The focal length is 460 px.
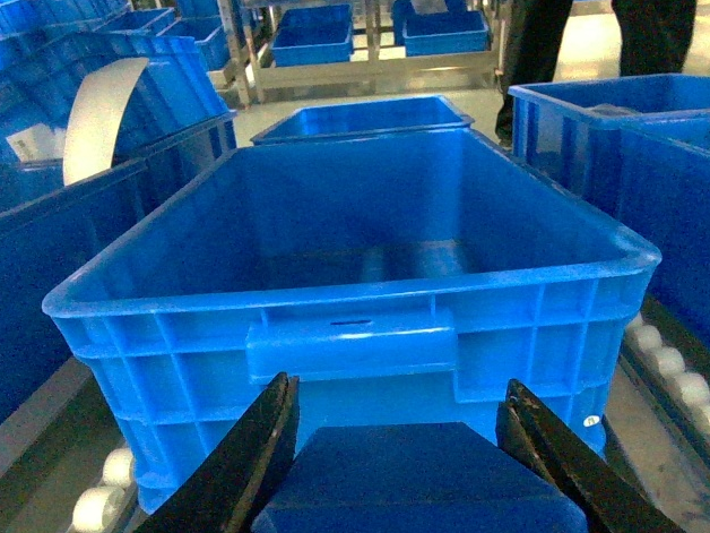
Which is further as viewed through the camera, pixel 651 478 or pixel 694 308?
pixel 694 308

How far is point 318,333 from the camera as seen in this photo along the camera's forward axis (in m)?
0.221

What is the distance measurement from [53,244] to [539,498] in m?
0.500

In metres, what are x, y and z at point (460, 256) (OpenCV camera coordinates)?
(0.138, -0.013, 0.596)

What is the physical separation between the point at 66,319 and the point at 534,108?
83.6cm

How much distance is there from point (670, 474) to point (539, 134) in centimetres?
67.9

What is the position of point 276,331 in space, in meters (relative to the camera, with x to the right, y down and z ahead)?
(-0.039, 0.032, 0.225)

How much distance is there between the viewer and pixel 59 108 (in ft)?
2.133

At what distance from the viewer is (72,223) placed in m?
0.476

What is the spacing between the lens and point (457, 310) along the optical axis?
0.224 metres

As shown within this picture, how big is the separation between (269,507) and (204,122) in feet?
2.931

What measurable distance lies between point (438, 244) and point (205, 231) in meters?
0.319

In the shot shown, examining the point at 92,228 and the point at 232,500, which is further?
the point at 92,228

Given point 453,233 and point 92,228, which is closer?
point 92,228

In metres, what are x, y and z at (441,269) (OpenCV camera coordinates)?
(0.110, 0.005, 0.578)

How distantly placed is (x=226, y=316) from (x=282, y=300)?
0.100 ft

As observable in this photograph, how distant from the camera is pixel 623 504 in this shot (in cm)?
6.4

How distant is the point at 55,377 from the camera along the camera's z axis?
0.425 m

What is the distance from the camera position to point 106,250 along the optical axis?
30.1 cm

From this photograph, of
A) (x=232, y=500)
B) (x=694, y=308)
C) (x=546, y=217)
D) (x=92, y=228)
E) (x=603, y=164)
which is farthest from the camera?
(x=603, y=164)

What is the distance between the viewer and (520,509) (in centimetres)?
6.6

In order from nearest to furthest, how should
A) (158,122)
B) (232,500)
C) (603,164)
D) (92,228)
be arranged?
(232,500) < (92,228) < (603,164) < (158,122)

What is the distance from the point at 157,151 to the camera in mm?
668
